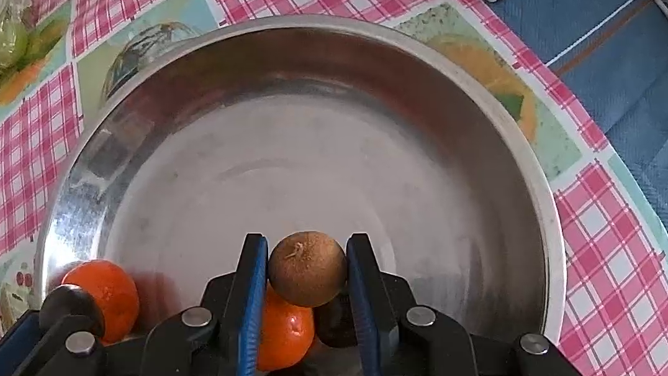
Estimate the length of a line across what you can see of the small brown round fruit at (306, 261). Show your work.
Real span ≈ 2.4 cm
Edge pixels: (306, 230), (306, 307)
Span in pixels = 307 - 230 = 77 px
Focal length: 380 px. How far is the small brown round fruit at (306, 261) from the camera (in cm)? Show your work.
Distance = focal length · real span / span in pixels = 380 · 2.4 / 77 = 11.8 cm
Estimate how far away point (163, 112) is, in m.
0.188
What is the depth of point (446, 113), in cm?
14.5
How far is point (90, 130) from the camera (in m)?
0.175
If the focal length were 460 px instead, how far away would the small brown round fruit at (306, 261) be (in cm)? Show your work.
Distance = focal length · real span / span in pixels = 460 · 2.4 / 77 = 14.3 cm
